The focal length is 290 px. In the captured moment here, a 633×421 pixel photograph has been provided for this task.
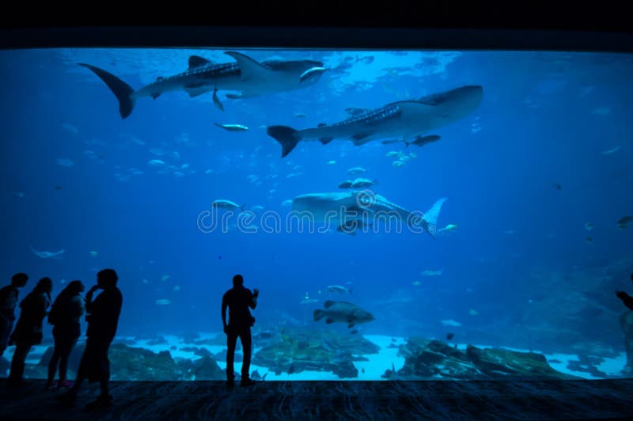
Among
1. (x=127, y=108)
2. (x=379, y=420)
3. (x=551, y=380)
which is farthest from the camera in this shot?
(x=127, y=108)

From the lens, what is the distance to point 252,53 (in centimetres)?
1755

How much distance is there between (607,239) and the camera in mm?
45656

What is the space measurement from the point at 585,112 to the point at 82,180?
79707 millimetres

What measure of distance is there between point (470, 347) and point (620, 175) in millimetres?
63006

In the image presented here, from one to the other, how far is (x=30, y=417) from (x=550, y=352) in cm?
2410

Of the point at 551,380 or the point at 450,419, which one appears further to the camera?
the point at 551,380

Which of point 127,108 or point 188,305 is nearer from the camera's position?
point 127,108

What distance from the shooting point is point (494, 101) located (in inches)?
1084

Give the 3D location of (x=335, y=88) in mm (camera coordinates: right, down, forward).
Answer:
(1542, -9722, 22828)

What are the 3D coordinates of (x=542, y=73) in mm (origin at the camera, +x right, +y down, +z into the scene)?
(16994, -10268, 21594)

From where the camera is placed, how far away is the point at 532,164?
6444 centimetres

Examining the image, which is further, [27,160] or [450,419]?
[27,160]

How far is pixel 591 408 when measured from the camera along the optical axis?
330 centimetres

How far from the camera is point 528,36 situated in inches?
182

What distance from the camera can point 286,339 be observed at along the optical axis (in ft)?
45.6

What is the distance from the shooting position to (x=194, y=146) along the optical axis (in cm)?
3816

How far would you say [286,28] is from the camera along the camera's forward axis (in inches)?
174

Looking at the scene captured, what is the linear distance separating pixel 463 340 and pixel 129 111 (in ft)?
87.3

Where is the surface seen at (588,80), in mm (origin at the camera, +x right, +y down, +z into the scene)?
(20965, -10040, 22141)

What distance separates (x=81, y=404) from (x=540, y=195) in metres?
94.8

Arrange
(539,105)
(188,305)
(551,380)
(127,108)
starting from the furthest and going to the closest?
(188,305) > (539,105) > (127,108) > (551,380)

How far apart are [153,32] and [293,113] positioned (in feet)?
76.2
